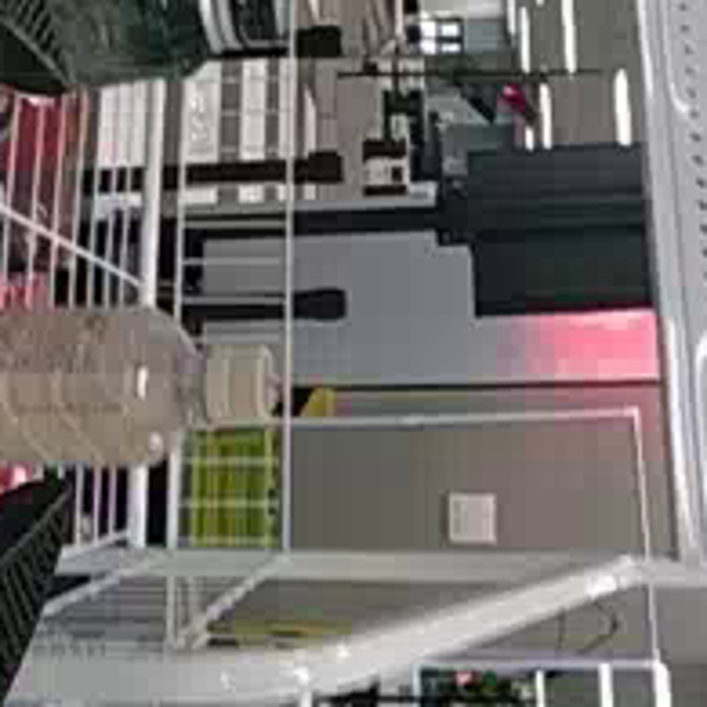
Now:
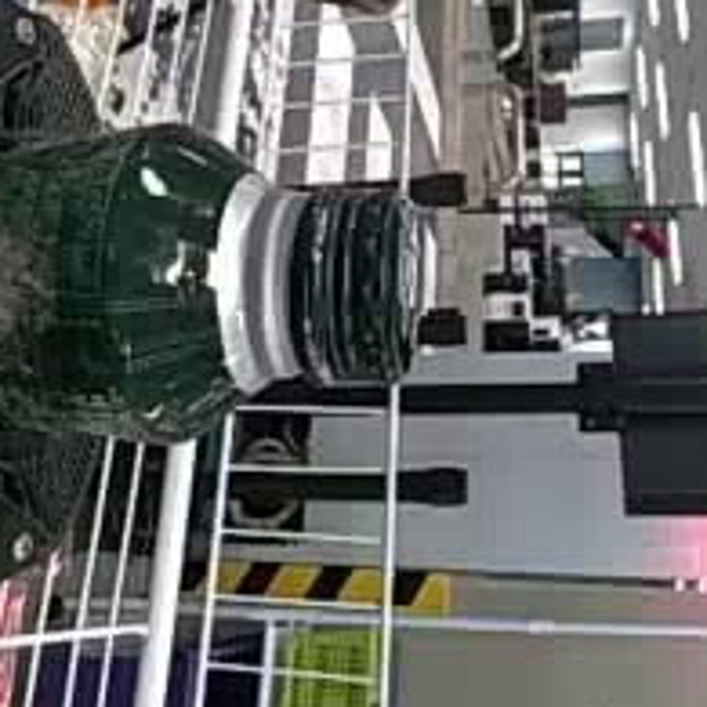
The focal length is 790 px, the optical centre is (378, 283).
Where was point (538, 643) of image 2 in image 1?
[409, 438]
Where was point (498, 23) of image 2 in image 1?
out of view
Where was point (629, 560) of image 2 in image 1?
[483, 364]
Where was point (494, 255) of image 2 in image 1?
[373, 119]
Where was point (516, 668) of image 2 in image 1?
[391, 460]
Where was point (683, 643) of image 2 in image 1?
[526, 430]
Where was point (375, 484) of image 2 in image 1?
[268, 303]
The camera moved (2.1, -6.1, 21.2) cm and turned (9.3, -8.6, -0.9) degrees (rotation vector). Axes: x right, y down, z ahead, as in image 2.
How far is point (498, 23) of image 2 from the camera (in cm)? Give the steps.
Same point in image 1: out of view, so can't triangulate
Estimated depth ≈ 842.3 cm
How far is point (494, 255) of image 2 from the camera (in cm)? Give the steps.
Same point in image 1: (373, 119)
Lens distortion: small
With the camera's turn undone = (373, 119) rotated by (-9.3, 8.6, 0.9) degrees = (493, 250)
Parallax in y = 250 − 255 = -5 px, too small to triangulate
Estimated depth ≈ 821.3 cm
